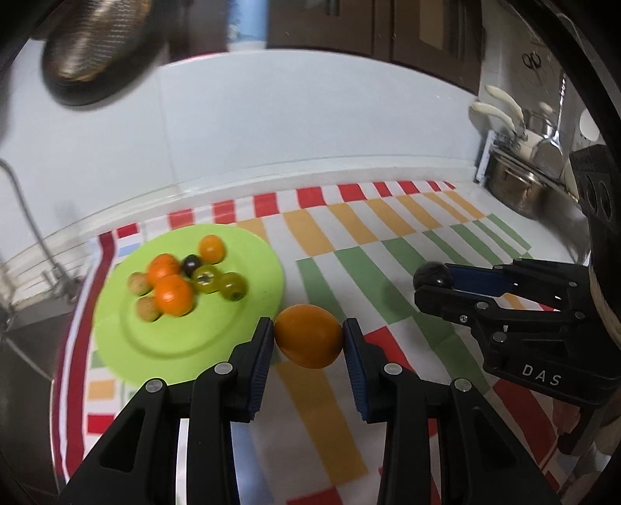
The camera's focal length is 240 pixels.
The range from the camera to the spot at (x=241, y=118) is 28.2 centimeters.
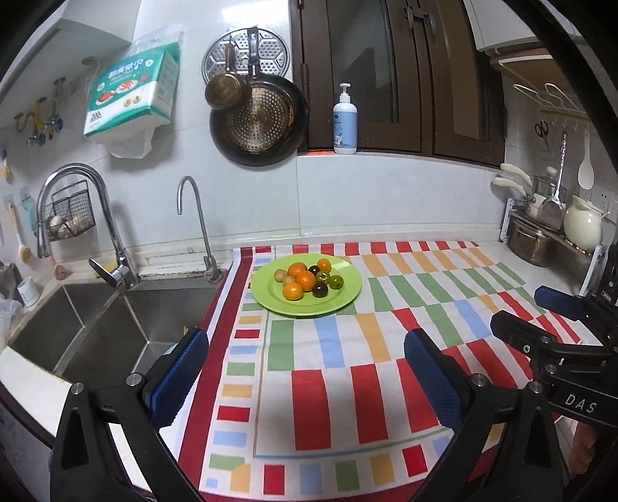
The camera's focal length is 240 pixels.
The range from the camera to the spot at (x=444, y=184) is 56.7 centimeters.
